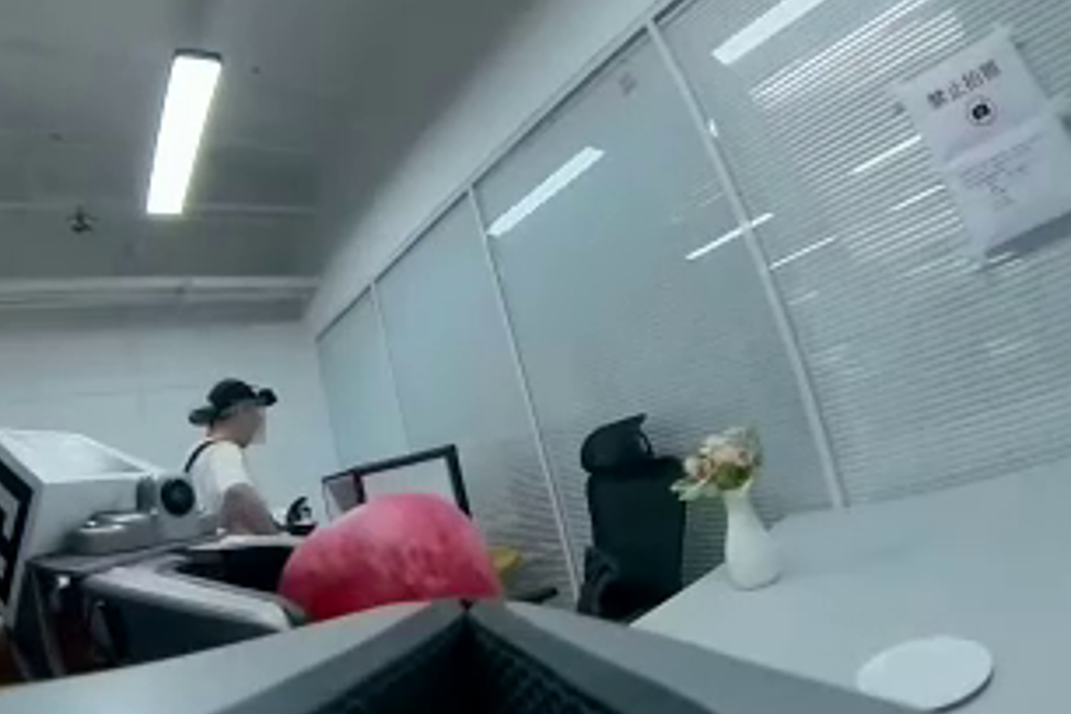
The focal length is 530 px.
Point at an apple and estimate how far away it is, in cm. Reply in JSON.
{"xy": [386, 558], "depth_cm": 15.6}
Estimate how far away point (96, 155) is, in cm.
317.4
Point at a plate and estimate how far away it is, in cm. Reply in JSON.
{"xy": [922, 670], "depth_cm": 44.8}
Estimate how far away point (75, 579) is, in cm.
15.3
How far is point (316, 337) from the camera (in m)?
4.34
